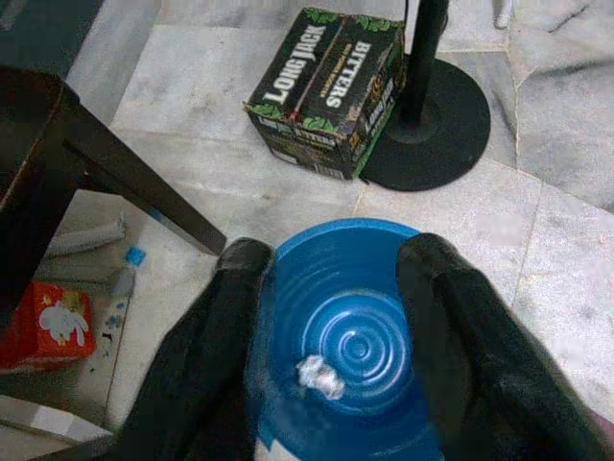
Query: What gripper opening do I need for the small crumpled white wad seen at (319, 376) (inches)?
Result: 1.7 in
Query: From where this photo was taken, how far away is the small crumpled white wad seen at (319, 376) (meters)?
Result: 0.575 m
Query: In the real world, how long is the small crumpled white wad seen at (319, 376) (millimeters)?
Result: 79 mm
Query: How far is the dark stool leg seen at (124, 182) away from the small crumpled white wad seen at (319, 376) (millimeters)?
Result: 381 mm
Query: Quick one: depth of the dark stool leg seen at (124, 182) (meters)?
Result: 0.414 m
